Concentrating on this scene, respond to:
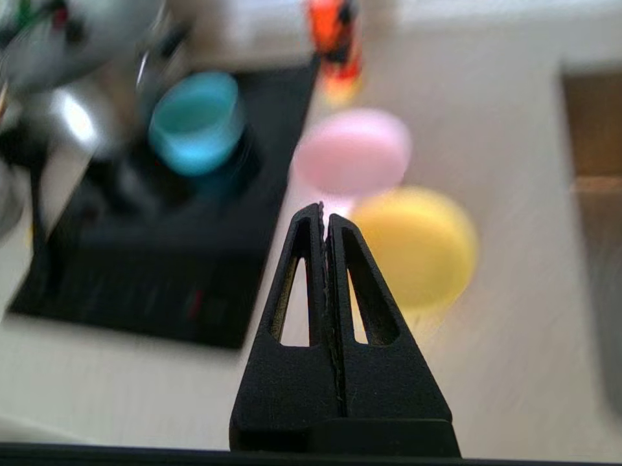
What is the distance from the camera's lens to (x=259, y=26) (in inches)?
25.28

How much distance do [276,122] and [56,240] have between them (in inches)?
13.04

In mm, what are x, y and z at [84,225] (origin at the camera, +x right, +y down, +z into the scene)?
(-299, -10, 538)

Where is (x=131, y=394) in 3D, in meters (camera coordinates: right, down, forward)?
(-0.179, 0.162, 0.407)

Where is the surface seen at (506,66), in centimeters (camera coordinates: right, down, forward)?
(22.8, -19.4, 51.0)

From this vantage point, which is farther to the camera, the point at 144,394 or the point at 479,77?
the point at 479,77

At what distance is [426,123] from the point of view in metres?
0.496

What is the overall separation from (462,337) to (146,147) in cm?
47.3

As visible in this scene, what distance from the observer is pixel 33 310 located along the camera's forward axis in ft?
1.604

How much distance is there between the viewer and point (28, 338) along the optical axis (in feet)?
1.549

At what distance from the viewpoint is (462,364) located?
1.170ft

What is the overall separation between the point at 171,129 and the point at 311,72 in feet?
0.677

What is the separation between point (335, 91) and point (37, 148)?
0.461 m

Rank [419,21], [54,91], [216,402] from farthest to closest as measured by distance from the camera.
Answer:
[419,21], [54,91], [216,402]

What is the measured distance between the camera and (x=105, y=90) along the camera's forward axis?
1.636 ft

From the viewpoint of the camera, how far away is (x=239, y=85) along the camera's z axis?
1.993 ft

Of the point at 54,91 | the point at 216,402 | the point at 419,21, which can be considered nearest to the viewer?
the point at 216,402

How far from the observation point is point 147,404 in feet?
1.304

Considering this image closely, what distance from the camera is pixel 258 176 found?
0.512 metres

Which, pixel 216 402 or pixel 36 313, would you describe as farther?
pixel 36 313

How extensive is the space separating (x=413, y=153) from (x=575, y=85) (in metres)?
0.234

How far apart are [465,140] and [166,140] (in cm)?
34.1

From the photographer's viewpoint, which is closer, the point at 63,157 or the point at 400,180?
the point at 400,180
